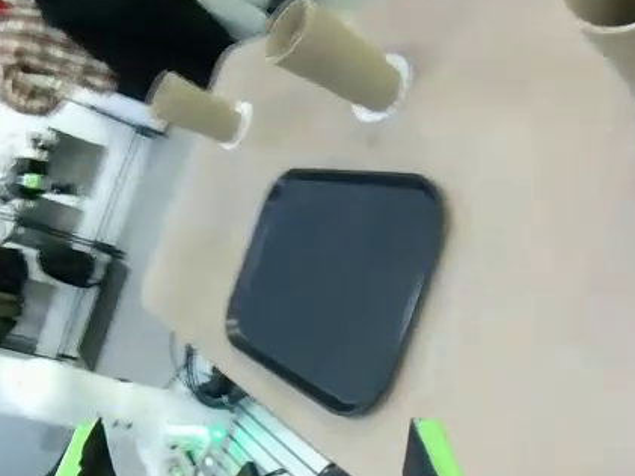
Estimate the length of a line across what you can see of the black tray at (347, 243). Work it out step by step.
Actual size: about 26.2 cm
Edge pixels: (294, 386), (373, 172)
Apparent size = sqrt((373 - 294)^2 + (386 - 172)^2) = 228 px
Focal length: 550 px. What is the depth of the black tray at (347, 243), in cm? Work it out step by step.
Depth = focal length * actual size / apparent size = 550 * 26.2 / 228 = 63.2 cm
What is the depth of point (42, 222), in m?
4.106
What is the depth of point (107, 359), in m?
3.889
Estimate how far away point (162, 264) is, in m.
1.097
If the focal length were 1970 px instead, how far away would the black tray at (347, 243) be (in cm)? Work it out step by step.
Depth = focal length * actual size / apparent size = 1970 * 26.2 / 228 = 226.4 cm
